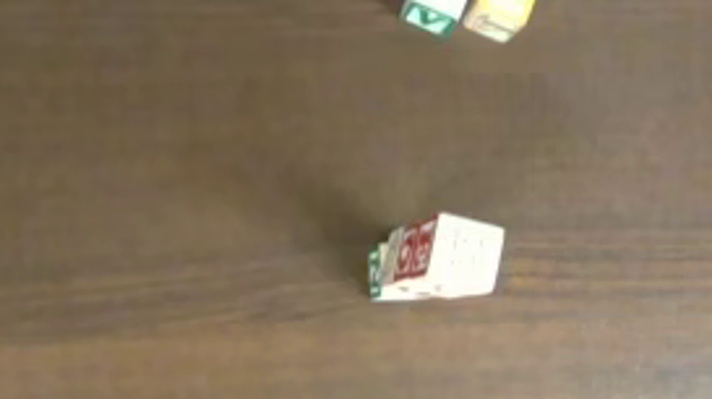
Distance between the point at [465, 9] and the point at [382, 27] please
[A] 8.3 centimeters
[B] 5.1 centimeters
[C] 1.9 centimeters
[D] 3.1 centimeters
B
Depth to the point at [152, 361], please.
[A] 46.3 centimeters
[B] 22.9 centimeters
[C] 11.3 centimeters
A
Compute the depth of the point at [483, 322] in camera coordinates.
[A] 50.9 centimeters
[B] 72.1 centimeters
A
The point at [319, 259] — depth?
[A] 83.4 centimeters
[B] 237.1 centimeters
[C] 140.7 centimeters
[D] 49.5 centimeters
D
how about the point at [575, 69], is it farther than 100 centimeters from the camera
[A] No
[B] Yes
A
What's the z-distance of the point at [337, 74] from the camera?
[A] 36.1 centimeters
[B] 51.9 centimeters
B
